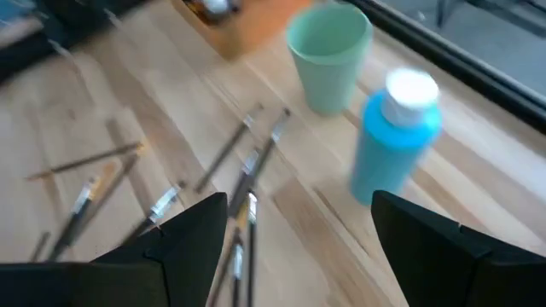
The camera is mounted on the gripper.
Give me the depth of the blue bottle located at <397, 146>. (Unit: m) 0.174 meters
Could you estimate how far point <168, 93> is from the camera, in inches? 16.3 inches
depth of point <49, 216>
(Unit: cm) 34.8 centimeters
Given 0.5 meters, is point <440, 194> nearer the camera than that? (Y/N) Y
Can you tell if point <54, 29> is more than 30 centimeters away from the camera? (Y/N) Y
